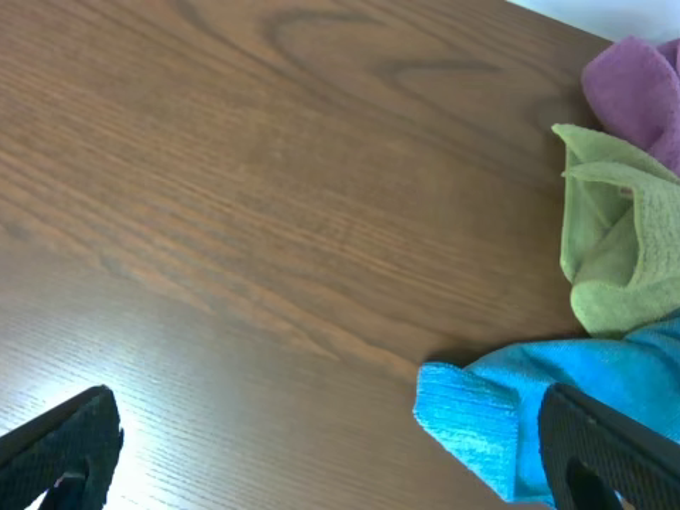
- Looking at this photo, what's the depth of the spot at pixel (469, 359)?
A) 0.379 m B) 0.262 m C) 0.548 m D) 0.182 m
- A
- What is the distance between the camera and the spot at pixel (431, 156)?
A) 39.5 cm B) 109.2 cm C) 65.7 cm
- A
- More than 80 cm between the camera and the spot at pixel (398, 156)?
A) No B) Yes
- A
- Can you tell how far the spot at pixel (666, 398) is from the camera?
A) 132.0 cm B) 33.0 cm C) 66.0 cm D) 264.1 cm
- B
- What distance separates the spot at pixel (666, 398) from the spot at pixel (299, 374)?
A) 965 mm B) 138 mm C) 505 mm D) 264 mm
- D
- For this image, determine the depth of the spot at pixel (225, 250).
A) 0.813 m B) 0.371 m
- B
